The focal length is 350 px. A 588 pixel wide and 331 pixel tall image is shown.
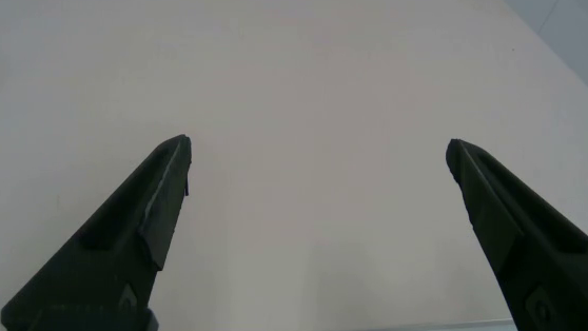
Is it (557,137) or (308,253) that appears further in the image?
(557,137)

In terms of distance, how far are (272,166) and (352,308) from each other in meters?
0.158

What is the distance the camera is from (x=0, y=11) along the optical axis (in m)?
0.553

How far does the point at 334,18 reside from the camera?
544 mm

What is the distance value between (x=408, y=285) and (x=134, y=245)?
0.863 ft

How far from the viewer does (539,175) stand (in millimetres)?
361

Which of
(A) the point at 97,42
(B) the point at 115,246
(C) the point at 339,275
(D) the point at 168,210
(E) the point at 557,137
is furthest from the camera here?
(A) the point at 97,42

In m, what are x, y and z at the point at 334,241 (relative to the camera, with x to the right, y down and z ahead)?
(0.036, 0.069, 0.312)

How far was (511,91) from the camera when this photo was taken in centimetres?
44.1

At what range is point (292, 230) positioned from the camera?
0.318 meters

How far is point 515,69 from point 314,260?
1.315 feet

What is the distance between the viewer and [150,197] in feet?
0.287

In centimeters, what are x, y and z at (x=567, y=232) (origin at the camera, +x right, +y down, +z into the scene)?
(6.2, 1.5, 7.7)

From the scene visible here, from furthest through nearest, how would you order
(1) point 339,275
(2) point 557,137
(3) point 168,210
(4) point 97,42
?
(4) point 97,42
(2) point 557,137
(1) point 339,275
(3) point 168,210

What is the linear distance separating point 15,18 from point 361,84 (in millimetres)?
557

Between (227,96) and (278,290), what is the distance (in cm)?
24.5

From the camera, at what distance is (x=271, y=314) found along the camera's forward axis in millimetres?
275

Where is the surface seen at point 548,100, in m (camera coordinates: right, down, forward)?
(0.325, -0.083, 0.432)

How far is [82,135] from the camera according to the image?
38.2 cm

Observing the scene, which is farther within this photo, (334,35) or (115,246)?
(334,35)

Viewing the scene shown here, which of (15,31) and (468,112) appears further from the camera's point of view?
(15,31)

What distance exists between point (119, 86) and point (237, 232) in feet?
0.867

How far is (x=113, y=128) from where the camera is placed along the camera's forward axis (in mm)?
389
